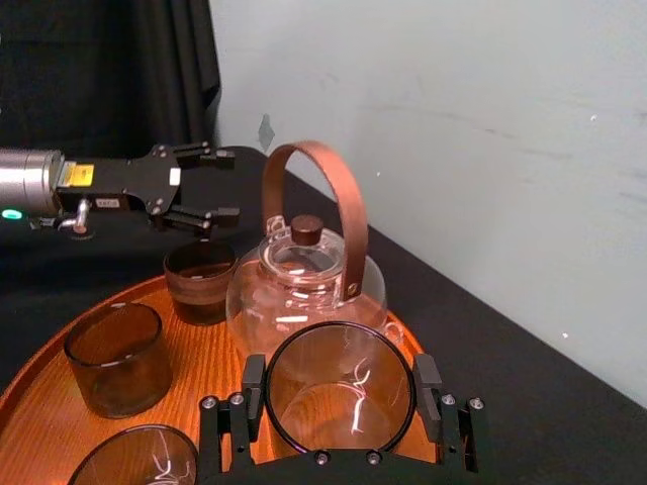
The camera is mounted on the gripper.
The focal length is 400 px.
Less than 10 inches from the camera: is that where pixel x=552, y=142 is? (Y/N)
N
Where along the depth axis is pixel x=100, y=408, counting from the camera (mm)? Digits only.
288
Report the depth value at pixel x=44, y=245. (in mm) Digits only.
501
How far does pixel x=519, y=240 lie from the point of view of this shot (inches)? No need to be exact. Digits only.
16
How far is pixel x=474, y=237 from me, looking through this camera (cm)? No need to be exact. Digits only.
44
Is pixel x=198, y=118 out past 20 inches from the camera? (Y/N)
Y
